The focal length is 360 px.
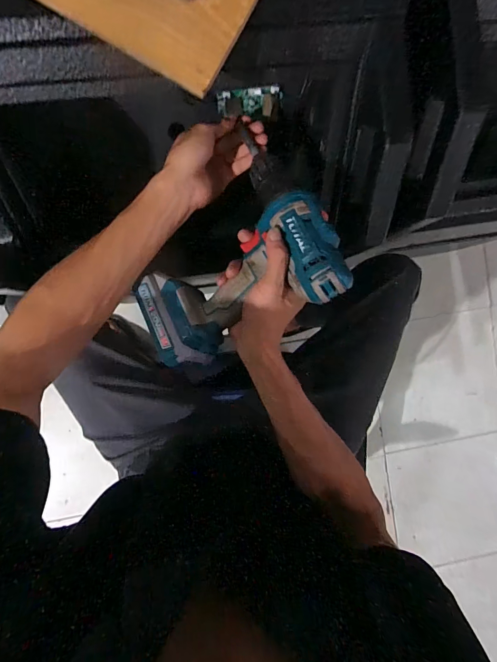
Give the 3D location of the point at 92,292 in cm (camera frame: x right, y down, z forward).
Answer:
(-15.3, -3.8, 35.4)

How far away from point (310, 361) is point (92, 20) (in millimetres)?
509

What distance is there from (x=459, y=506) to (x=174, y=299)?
48.57 inches

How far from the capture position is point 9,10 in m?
0.292

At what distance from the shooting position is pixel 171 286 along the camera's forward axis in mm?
397

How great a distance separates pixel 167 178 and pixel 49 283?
0.158m

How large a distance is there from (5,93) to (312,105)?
0.344 meters

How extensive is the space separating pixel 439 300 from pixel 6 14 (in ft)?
3.694

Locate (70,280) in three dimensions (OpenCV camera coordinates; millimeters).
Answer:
(-170, -48, 342)

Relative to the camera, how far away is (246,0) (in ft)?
0.985

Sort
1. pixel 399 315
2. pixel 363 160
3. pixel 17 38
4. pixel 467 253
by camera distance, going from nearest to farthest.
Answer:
1. pixel 17 38
2. pixel 363 160
3. pixel 399 315
4. pixel 467 253

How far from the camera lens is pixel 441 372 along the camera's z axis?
1.117 meters

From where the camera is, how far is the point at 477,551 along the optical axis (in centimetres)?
116.3

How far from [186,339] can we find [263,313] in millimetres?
89

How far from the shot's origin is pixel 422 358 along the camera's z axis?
1109 mm

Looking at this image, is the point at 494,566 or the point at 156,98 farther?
the point at 494,566

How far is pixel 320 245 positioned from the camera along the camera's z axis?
34.2 cm

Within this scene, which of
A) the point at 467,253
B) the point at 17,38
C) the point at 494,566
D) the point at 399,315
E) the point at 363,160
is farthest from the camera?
the point at 494,566

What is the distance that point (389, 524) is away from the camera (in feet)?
3.656

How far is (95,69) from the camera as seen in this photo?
1.080ft

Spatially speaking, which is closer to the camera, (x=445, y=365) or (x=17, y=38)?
(x=17, y=38)

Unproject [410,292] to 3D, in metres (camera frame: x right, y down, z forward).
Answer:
(0.266, -0.063, 0.588)

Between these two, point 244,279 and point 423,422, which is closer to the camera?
point 244,279
